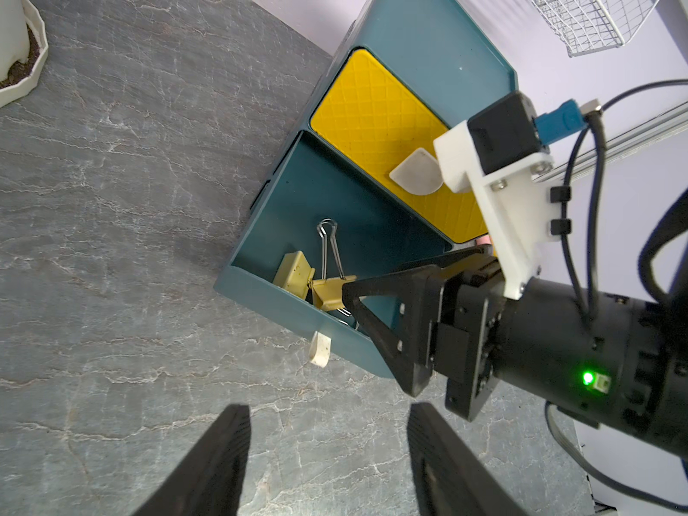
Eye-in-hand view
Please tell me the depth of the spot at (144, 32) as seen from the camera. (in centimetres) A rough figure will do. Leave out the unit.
33
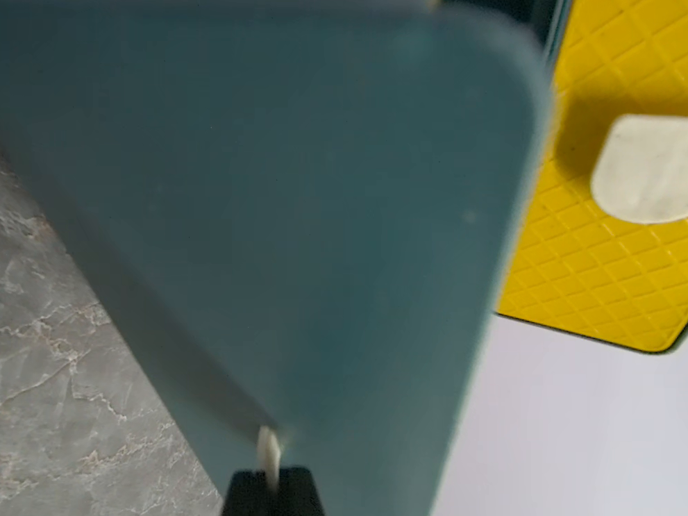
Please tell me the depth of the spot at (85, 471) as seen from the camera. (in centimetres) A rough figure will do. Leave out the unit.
20
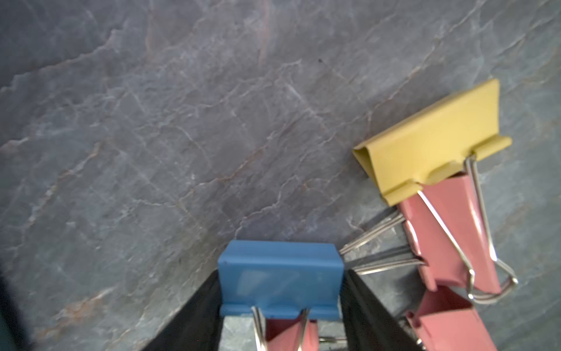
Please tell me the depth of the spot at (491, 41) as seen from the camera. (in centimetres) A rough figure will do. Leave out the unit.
9
